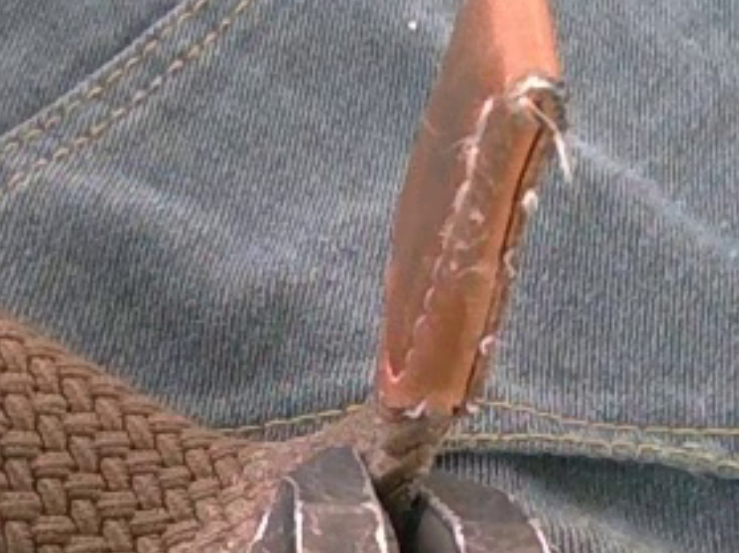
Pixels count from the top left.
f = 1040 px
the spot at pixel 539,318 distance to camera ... 6 inches
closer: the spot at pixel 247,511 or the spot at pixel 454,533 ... the spot at pixel 454,533
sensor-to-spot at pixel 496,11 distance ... 3 inches
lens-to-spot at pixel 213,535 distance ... 4 inches
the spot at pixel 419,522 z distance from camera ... 3 inches
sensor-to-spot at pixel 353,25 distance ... 7 inches
